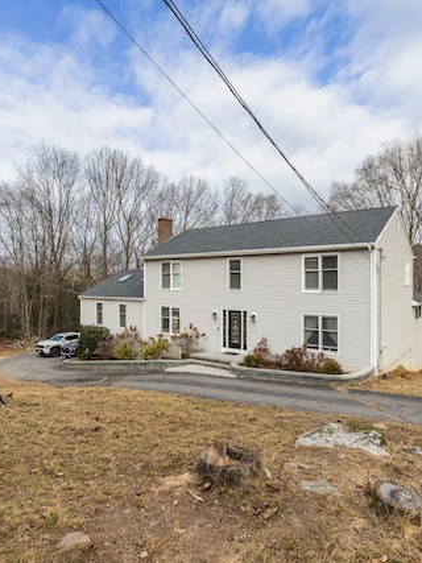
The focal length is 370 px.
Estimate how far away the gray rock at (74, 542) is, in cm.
292.4
